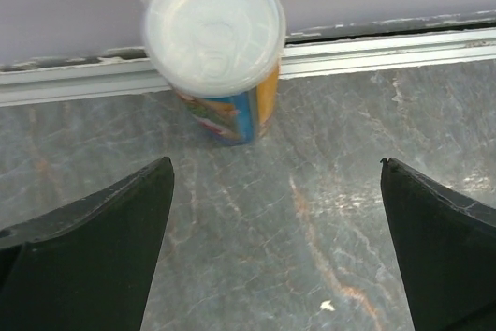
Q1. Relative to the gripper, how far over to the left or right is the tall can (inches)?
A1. 1.1 left

